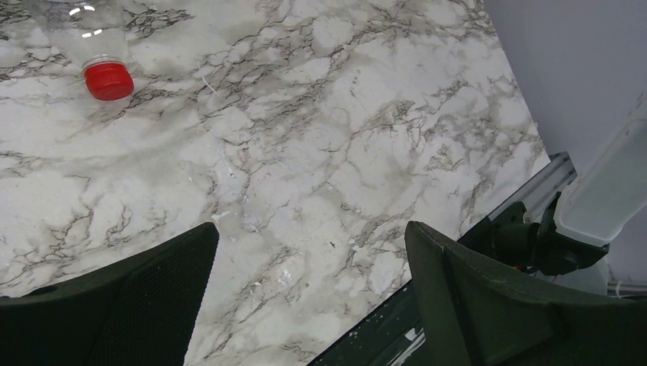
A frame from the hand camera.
Question: Vector, fingertips to the bottle, camera axes x right, y up, z backward, mm.
Answer: -209, 162, -141

